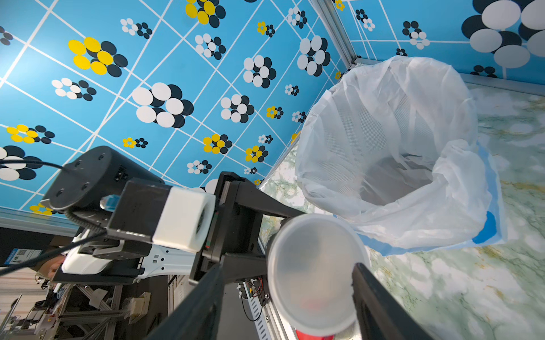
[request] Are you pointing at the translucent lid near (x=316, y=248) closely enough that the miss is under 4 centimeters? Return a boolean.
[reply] true
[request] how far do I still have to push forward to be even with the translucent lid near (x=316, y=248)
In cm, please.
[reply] 1.0 centimeters
